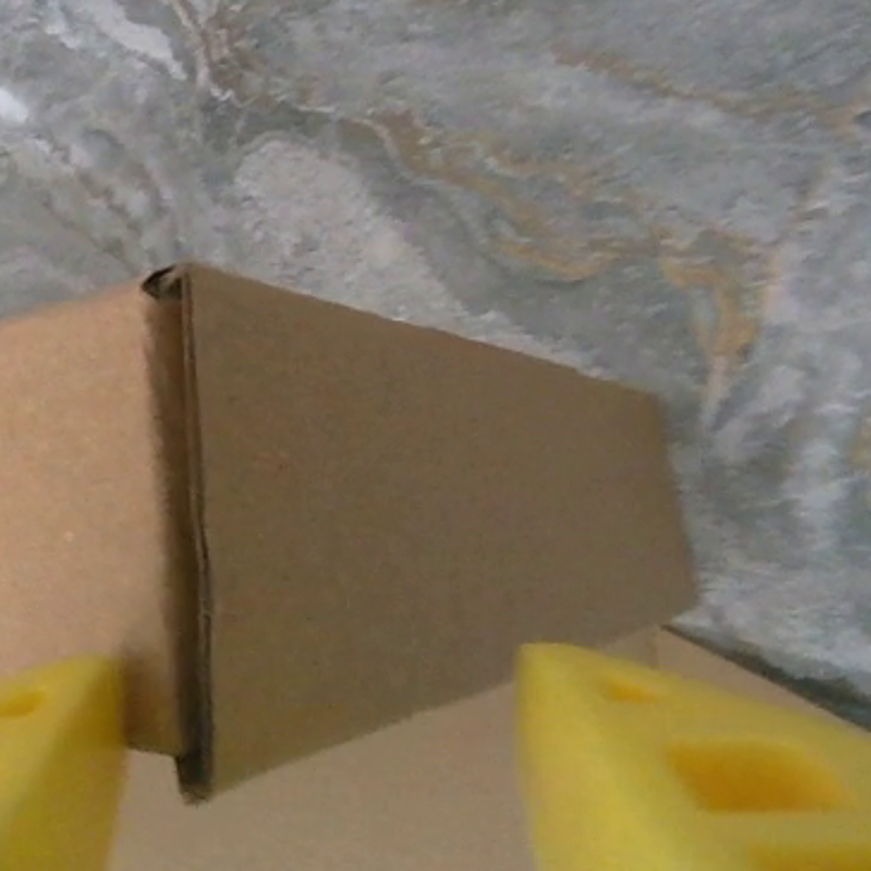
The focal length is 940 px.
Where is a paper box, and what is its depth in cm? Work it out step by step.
Position in the image: (314, 508)
Opposite edges: (49, 309), (184, 781)
Size in pixels = sqrt((184 - 49)^2 + (781 - 309)^2) = 491 px
Real size ≈ 5.1 cm
Distance from the camera = focal length * real size / size in pixels = 940 * 5.1 / 491 = 9.8 cm
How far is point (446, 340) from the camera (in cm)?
14.5
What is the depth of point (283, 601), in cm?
10.1
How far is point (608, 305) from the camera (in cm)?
22.9
